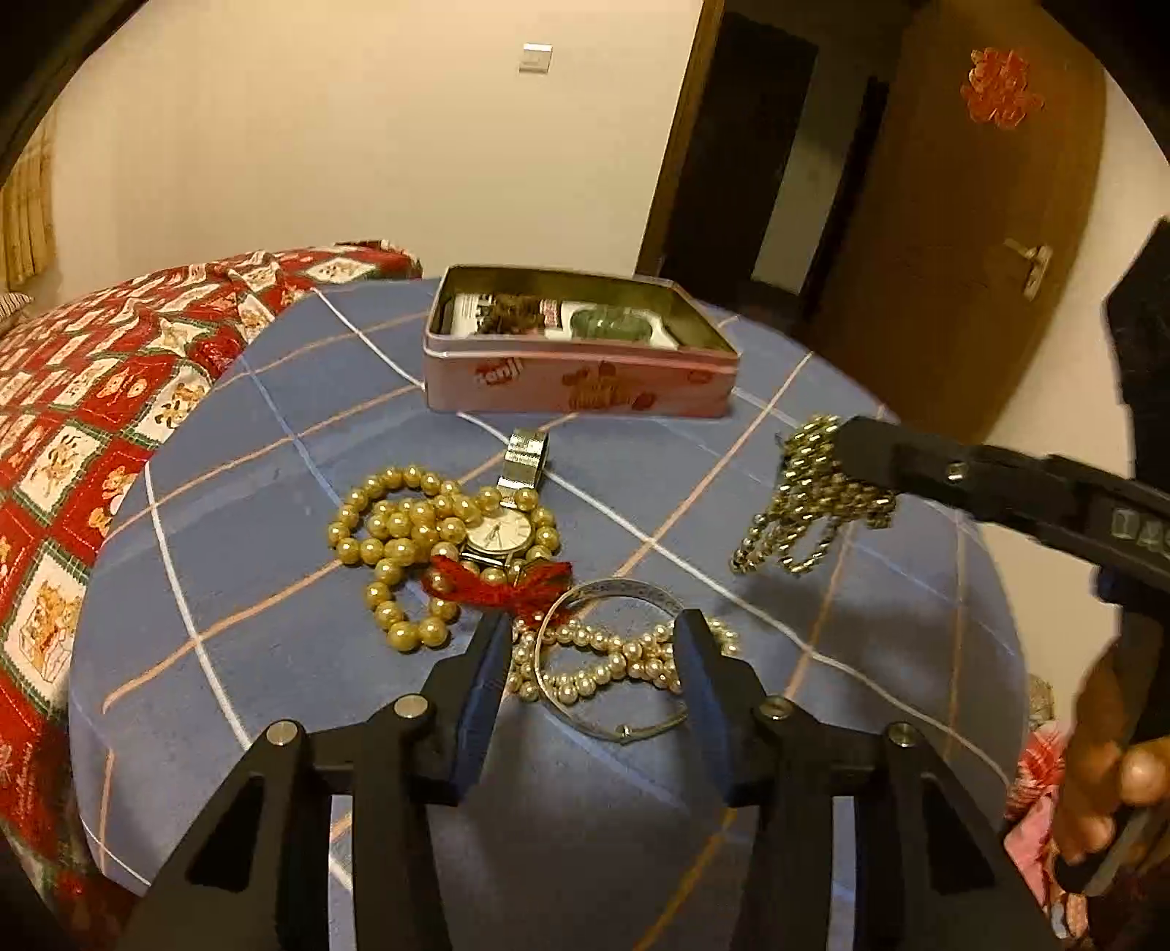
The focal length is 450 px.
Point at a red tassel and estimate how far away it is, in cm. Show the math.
Position in the image: (526, 599)
Edges: (423, 588), (563, 593)
Size in the image = √((563 - 423)² + (593 - 588)²) = 140 px
Actual size ≈ 5.4 cm
Distance from the camera = focal length × actual size / size in the image = 450 × 5.4 / 140 = 17.4 cm
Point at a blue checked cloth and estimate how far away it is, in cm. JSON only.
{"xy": [221, 622], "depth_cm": 12.7}
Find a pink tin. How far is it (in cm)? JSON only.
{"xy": [485, 371], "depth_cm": 24.0}
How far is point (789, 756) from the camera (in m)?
0.06
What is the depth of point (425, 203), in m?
1.13
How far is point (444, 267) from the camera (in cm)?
130.2
